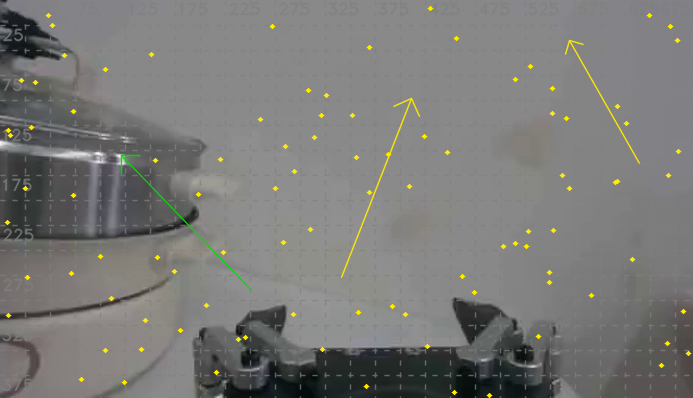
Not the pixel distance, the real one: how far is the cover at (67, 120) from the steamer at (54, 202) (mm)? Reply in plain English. roughly 60 millimetres
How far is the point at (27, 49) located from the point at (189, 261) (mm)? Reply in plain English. They're about 257 millimetres apart.
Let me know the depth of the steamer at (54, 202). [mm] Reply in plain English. Somewhere near 279 millimetres.
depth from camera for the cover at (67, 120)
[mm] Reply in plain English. It's about 296 millimetres away.
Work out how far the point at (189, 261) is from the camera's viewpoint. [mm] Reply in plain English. I'd estimate 345 millimetres.
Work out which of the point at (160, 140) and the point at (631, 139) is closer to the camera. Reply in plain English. Going with the point at (160, 140).
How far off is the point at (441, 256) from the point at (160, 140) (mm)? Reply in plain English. Around 442 millimetres.
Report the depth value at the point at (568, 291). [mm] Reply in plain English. About 629 millimetres from the camera.
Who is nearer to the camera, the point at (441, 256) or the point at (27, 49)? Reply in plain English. The point at (27, 49) is closer.
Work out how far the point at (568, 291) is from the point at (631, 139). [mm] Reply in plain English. Estimated: 242 millimetres.
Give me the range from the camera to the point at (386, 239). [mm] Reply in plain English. I'd say 640 millimetres.
